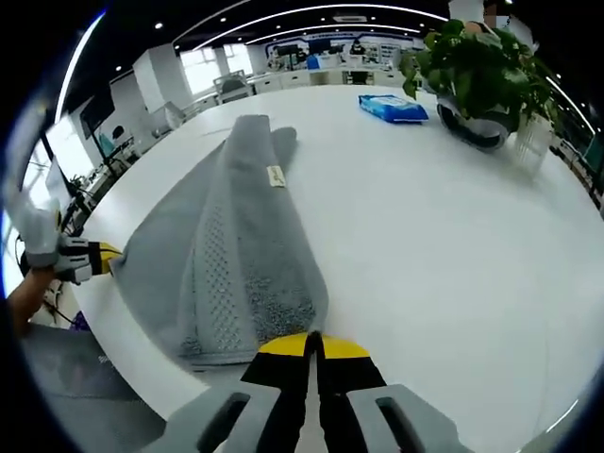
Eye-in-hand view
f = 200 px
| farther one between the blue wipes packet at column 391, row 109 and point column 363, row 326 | The blue wipes packet at column 391, row 109. |
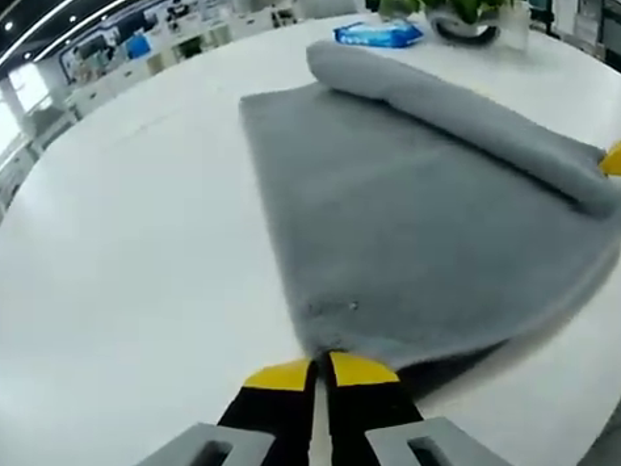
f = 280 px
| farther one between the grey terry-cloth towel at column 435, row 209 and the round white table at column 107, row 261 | The round white table. |
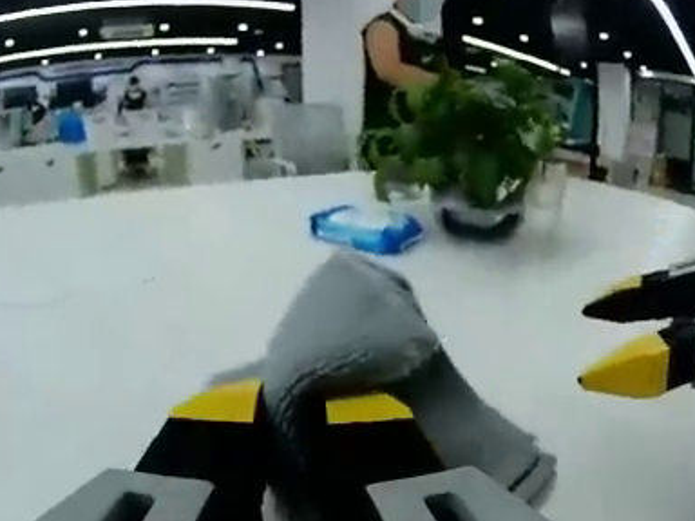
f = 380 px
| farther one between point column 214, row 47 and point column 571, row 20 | Point column 214, row 47. |
